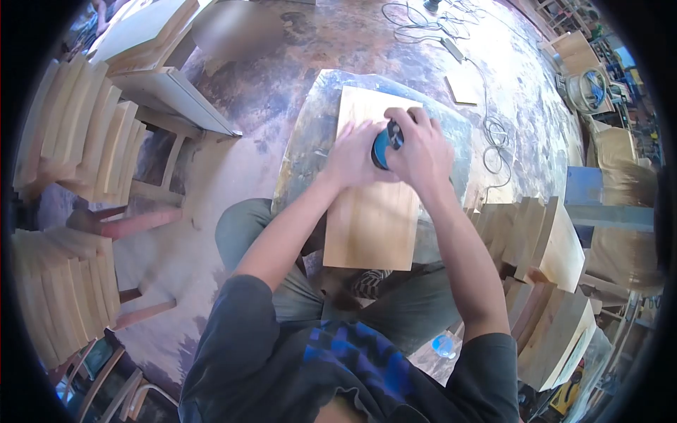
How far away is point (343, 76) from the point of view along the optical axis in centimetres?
45.7

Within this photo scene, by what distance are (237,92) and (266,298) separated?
0.919 metres

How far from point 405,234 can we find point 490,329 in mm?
269

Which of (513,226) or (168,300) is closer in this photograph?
(513,226)

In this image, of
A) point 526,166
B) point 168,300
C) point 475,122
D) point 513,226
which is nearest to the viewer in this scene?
point 513,226

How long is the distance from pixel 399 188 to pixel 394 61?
0.837 meters

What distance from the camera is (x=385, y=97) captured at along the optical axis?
0.437 m

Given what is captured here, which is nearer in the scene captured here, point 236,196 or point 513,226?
point 513,226

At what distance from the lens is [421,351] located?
962 mm

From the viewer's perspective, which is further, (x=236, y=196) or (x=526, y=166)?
(x=526, y=166)

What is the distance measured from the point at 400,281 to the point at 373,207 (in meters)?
0.248

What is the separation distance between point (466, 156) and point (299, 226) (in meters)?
0.480

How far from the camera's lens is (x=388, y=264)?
1.498 feet

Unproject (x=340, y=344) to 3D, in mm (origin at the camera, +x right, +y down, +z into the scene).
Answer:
(-2, 225, 353)

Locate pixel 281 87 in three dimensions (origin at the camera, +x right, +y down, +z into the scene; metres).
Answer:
(-0.258, -0.583, 0.785)

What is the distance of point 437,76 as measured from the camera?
0.875m

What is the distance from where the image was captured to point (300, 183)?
455 mm

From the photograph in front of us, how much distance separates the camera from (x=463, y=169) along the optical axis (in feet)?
1.650

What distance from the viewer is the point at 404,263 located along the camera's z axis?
0.460 m

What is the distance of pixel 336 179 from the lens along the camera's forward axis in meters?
0.380

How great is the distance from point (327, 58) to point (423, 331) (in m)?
1.132

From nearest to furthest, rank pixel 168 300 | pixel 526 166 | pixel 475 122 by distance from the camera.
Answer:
pixel 168 300
pixel 475 122
pixel 526 166

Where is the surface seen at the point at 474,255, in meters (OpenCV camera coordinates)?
(0.189, 0.047, 0.261)
